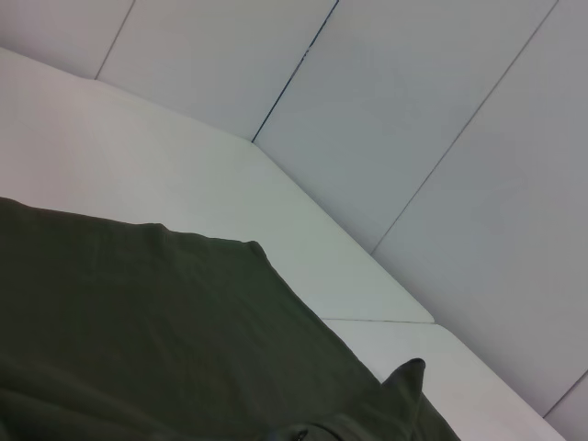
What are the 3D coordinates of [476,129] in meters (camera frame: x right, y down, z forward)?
(0.323, -0.165, 0.970)

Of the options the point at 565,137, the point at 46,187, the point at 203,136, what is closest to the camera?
the point at 46,187

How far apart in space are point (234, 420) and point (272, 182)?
704 mm

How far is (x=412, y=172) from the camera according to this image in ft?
3.39

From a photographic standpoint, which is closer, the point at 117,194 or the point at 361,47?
the point at 117,194

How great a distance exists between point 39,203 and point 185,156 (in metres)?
0.39

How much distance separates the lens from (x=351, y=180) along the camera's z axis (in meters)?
1.11

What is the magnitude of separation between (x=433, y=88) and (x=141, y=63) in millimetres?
523

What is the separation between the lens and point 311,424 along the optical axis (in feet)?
1.50

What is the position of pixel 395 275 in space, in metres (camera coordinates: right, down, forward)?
(0.196, 0.093, 1.025)

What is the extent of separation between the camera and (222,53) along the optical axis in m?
1.08

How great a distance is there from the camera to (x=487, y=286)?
3.036 feet

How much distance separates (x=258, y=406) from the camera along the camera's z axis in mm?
440

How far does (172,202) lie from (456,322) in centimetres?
52.9

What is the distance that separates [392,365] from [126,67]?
0.67m

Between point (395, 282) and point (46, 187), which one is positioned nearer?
point (46, 187)

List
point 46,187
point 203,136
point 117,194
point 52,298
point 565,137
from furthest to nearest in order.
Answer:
point 203,136 > point 565,137 > point 117,194 > point 46,187 > point 52,298

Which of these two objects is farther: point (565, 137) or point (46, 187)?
point (565, 137)

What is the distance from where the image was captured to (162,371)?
0.41m

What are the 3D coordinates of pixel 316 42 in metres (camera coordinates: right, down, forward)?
(0.059, -0.385, 1.189)

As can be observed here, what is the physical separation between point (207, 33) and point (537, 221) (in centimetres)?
65.8

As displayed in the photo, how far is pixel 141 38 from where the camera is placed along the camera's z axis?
96.3cm

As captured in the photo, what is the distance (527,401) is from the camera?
86.2cm
